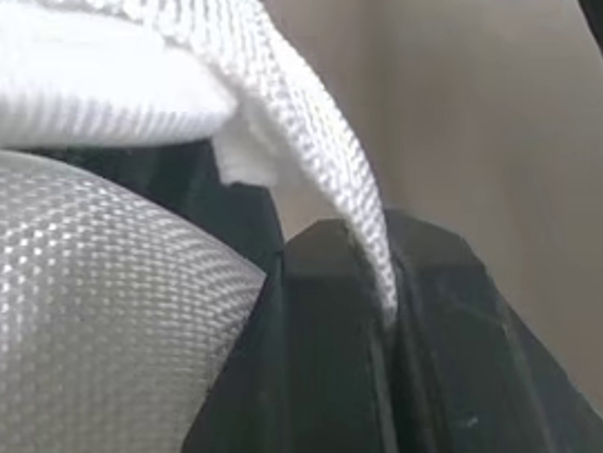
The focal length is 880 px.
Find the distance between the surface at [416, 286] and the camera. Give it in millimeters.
76 mm
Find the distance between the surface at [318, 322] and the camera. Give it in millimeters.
74 mm
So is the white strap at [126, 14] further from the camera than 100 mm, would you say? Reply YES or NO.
NO
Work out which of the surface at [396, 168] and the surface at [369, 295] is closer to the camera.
the surface at [369, 295]
